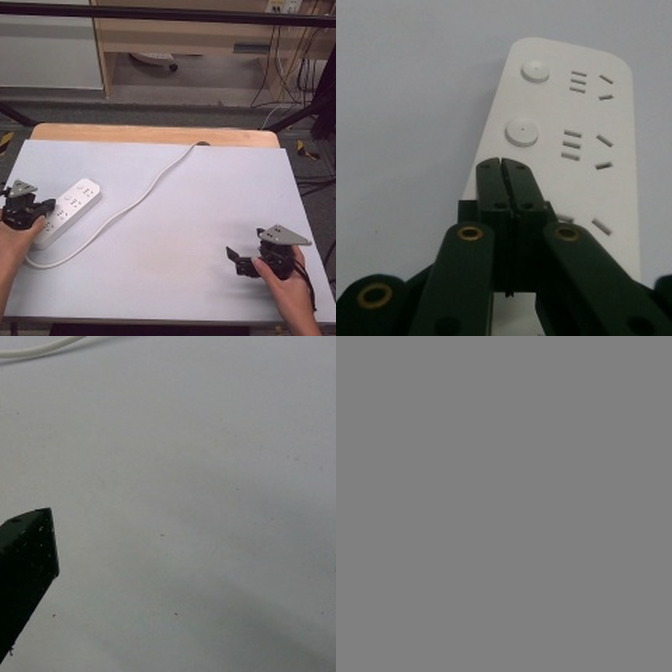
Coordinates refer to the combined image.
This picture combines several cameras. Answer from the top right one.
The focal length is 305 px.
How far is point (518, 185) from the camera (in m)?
0.088
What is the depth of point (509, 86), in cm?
15.0
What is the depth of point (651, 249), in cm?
13.9
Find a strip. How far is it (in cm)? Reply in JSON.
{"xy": [563, 150], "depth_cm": 12.9}
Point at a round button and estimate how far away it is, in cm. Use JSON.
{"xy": [521, 132], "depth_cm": 13.1}
